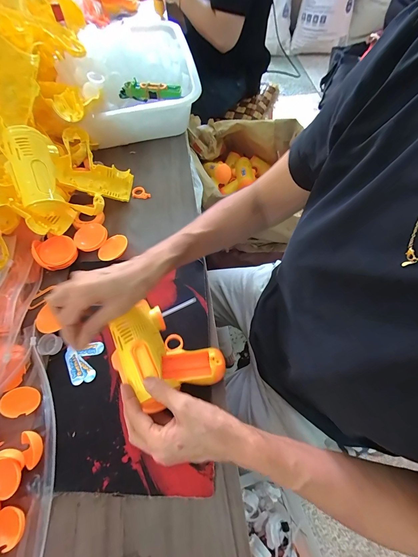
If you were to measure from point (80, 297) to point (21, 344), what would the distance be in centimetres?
17.7

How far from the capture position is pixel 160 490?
0.974 feet

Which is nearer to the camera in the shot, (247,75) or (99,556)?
(99,556)

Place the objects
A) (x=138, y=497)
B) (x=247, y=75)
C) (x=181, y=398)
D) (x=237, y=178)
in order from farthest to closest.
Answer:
(x=247, y=75), (x=237, y=178), (x=138, y=497), (x=181, y=398)

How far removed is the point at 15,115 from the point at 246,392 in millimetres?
634

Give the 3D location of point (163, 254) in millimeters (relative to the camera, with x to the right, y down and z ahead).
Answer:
(-54, -28, 305)

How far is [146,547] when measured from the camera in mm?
276

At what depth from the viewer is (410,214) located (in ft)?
0.55

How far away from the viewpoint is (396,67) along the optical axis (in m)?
0.19

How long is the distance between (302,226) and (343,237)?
66 millimetres

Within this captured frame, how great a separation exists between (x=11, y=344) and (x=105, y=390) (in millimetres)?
144

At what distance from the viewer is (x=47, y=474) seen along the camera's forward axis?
0.999 ft

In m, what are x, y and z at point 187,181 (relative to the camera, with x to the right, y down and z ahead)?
(-0.044, -0.200, 0.531)

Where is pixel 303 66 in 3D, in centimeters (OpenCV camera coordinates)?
(71.0, -159.6, 192.6)

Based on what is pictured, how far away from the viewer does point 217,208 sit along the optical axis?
36.4 centimetres

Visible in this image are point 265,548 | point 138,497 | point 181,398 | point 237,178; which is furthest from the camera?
point 237,178

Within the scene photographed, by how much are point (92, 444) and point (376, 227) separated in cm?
38.8

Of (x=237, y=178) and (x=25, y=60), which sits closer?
(x=25, y=60)

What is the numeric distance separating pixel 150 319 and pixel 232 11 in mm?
889

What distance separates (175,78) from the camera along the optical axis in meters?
0.55

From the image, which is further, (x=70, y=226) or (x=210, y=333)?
(x=70, y=226)

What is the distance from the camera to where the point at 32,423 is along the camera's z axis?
33.1cm

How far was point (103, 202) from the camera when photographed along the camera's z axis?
453 millimetres
